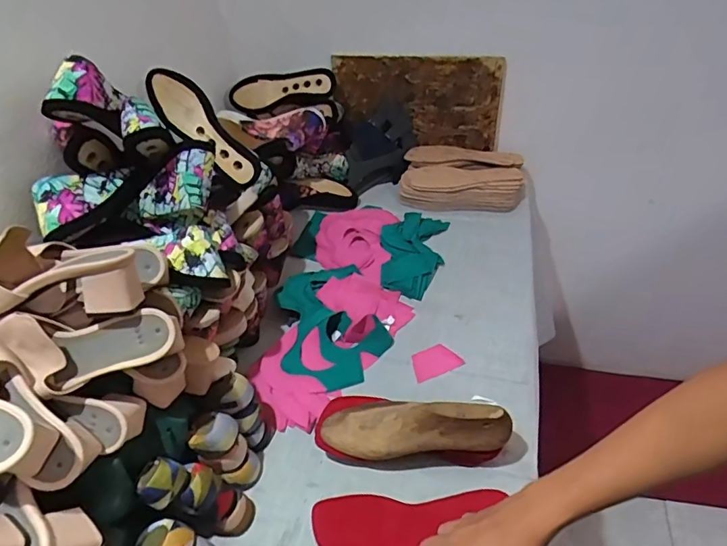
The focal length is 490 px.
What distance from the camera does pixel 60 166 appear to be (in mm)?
678

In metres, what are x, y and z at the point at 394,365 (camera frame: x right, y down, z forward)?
(0.051, 0.148, 0.797)

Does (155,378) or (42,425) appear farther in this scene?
(155,378)

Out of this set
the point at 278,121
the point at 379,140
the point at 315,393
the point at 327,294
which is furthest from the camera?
the point at 379,140

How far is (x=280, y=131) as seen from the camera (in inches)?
38.59

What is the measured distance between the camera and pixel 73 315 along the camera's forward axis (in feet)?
1.891

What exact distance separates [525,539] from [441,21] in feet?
2.430

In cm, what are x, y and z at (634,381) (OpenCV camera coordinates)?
(83.6, 33.5, 152.8)

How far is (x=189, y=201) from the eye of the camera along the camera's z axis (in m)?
0.679

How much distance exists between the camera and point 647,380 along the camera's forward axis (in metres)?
1.527

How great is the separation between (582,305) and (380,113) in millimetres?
768

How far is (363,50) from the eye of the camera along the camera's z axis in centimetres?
100.2

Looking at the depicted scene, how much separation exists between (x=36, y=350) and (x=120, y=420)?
0.367 feet

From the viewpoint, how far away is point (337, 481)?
67.1cm

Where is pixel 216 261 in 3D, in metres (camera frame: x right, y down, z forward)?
(-0.199, -0.016, 0.671)

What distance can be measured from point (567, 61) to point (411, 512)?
559 mm

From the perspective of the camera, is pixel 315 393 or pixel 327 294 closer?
pixel 315 393

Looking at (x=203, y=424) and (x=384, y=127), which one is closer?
(x=203, y=424)

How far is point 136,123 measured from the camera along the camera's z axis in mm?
637

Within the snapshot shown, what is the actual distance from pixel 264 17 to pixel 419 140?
416mm

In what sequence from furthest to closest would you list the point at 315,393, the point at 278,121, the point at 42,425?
the point at 278,121
the point at 315,393
the point at 42,425

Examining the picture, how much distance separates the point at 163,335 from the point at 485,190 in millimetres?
723

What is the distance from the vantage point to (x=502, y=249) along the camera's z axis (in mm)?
989
